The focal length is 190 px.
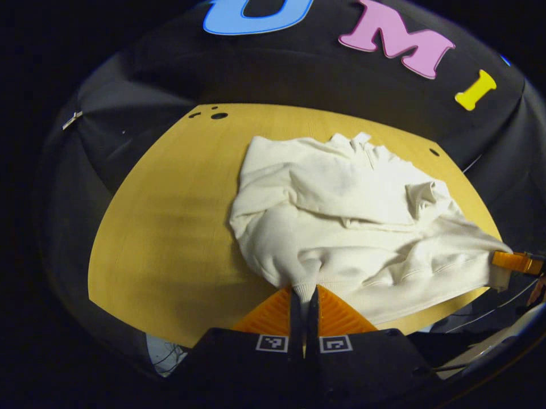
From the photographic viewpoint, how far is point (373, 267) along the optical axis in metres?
0.188

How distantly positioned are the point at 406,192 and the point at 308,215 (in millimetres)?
230

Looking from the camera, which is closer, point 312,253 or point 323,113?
point 312,253

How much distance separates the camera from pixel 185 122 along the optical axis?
503 mm

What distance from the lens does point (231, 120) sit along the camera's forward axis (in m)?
0.505

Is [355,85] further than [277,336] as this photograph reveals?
Yes

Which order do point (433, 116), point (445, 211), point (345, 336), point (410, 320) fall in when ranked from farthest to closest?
point (433, 116) > point (445, 211) > point (410, 320) > point (345, 336)

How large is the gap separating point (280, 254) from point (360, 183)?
8.32 inches

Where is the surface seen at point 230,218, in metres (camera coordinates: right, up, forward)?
(-0.061, -0.023, 0.255)

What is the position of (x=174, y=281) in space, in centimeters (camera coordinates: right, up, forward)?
(-14.4, -11.8, 20.8)

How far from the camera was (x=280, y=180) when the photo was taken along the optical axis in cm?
28.3

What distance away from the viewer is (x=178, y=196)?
30.5 centimetres

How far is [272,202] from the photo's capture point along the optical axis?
0.886 ft

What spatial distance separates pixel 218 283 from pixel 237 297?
1.28 inches

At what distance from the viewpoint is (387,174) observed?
0.347m

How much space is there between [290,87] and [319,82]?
9.8 centimetres

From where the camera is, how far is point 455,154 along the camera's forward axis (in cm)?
52.2

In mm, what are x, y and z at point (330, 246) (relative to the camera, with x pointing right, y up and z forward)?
(75, -64, 227)

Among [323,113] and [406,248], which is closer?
[406,248]

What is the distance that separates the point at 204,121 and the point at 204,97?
0.167m

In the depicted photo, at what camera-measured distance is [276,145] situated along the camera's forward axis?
37.1 centimetres

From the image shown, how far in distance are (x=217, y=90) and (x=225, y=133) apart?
26.3 cm

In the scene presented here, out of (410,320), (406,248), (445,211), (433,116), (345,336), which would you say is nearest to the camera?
(345,336)
